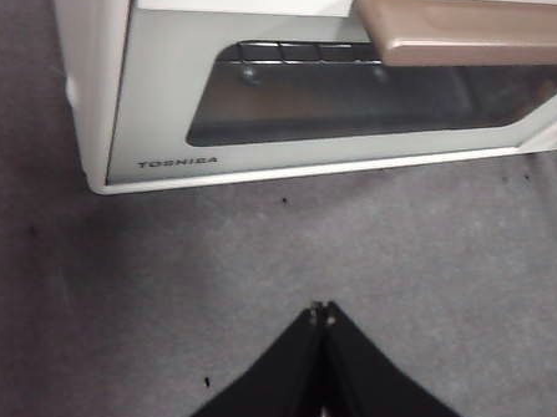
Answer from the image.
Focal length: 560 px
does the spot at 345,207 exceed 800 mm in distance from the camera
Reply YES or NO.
NO
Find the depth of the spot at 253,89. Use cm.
The camera is 36.2 cm from the spot at 253,89.
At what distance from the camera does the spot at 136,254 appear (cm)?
Somewhere near 33.0 cm.
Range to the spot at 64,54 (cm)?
Estimated at 31.8 cm.
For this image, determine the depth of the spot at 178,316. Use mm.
The depth is 324 mm.
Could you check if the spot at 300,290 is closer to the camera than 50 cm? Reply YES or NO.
YES
